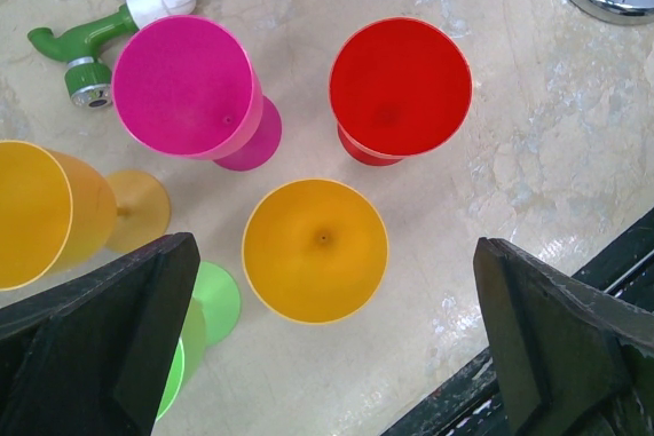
**Question:** To centre the yellow cup at <26, 212> in view, should the wrist camera pan left or right?
**Answer:** left

**Question:** If I tell someone standing where the camera is to look right of the yellow cup at <26, 212> to find the pink cup at <196, 112>, is that correct advice?
**Answer:** yes

**Question:** Does nudging the red cup at <401, 72> on its right side, as the camera sees it, move it farther or closer, relative to the pink cup at <196, 112>?
**Answer:** closer

